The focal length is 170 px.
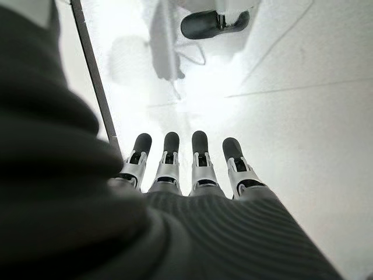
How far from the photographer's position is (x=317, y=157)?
53.6 centimetres

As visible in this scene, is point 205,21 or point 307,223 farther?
point 307,223

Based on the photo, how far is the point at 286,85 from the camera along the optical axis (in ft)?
1.609

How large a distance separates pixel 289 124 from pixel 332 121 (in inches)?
4.28

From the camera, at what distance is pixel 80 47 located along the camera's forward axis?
0.475 meters

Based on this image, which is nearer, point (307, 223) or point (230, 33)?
point (230, 33)

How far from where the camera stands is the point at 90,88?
1.693 ft

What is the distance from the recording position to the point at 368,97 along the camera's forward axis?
17.57 inches

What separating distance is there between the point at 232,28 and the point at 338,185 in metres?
0.582

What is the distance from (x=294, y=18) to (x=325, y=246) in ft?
2.541

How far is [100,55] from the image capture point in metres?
0.544

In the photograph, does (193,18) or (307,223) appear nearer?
(193,18)

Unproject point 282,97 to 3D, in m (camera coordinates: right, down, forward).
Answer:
(0.324, -0.127, 0.503)

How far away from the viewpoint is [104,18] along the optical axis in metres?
0.506

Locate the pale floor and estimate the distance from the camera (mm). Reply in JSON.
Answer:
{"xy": [302, 116], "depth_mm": 507}

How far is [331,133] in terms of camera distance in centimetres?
50.1

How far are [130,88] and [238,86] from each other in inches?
13.21

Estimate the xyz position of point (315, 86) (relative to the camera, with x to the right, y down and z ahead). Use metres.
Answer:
(0.397, -0.151, 0.474)
